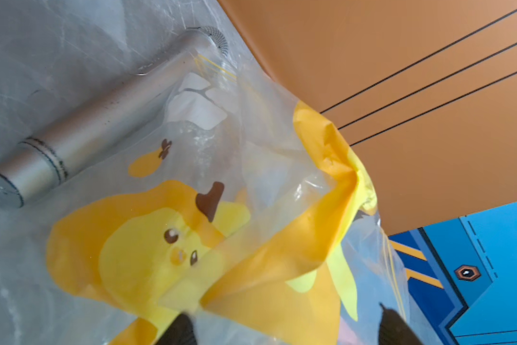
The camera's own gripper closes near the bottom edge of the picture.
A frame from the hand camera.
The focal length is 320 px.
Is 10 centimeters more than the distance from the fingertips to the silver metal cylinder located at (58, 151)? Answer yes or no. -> No.
